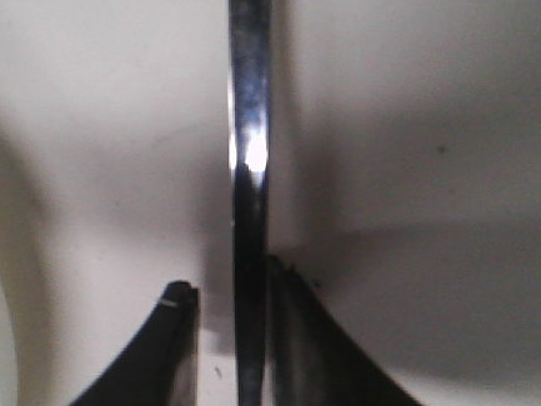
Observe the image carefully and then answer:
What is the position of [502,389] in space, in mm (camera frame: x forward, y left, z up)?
(128, -45, -36)

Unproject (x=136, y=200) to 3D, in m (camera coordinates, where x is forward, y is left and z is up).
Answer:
(0.127, 0.028, 0.000)

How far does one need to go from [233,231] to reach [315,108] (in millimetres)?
31

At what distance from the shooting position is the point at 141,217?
12.9 cm

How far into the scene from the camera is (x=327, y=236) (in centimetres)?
12.3

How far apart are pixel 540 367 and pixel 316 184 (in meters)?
0.055

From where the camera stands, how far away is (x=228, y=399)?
0.464ft

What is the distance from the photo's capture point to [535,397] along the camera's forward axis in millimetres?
128

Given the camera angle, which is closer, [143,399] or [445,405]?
[143,399]

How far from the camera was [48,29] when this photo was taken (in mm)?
117

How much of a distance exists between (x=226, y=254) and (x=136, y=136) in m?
0.031

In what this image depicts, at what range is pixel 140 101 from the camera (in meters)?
0.119

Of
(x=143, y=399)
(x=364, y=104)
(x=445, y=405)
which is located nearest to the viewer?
(x=143, y=399)

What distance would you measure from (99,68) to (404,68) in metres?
0.058

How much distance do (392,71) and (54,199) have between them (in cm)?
7.5

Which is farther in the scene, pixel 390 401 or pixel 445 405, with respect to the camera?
pixel 445 405

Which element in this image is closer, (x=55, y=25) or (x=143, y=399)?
(x=143, y=399)

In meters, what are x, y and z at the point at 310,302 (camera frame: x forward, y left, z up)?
(0.103, -0.006, -0.016)

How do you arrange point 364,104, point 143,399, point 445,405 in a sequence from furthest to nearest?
point 445,405
point 364,104
point 143,399

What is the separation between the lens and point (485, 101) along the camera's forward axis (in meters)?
0.108

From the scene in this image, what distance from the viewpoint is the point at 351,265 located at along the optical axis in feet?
0.408

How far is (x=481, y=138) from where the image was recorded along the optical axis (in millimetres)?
110

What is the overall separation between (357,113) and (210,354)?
0.063 metres
